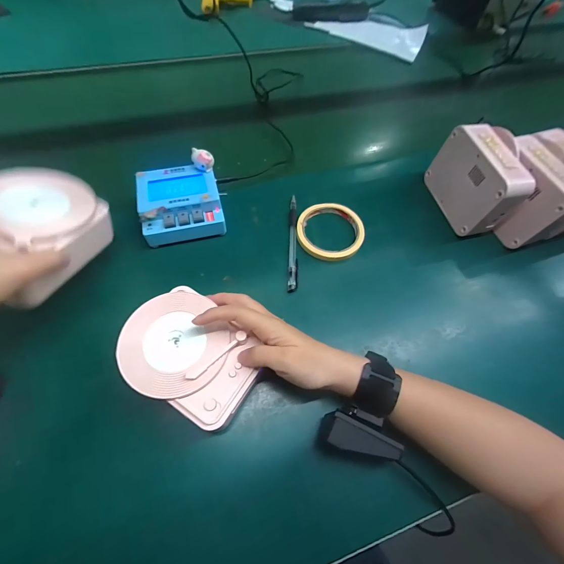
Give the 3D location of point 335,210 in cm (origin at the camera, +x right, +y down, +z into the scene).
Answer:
(7.9, -10.5, 42.3)

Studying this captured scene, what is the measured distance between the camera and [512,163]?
1.195ft

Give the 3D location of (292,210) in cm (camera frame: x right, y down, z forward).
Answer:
(1.6, -10.3, 41.5)

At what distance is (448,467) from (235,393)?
0.21m

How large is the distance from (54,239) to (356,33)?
2.798 ft

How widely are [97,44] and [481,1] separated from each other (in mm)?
989

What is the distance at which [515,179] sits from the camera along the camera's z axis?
36.6 cm

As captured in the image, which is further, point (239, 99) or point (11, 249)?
point (239, 99)

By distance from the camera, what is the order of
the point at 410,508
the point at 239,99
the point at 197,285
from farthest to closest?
1. the point at 239,99
2. the point at 197,285
3. the point at 410,508

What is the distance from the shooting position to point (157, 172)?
0.39 m

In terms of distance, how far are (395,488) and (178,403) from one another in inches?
8.69

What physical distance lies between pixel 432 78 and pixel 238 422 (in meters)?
0.85

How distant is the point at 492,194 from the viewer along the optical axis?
1.162 feet

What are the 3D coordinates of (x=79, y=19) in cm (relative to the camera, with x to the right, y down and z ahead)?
(-50.7, -65.4, 72.0)

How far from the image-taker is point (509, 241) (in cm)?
40.5

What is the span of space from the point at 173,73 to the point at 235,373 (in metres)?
0.59

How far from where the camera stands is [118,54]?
0.77 meters

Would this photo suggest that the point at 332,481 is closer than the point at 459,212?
Yes

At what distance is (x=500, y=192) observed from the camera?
0.34 meters

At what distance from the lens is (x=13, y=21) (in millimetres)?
677

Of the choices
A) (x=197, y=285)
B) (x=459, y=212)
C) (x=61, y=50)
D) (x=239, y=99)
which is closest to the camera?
(x=197, y=285)

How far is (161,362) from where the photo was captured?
26.8 cm

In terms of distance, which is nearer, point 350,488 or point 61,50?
point 350,488
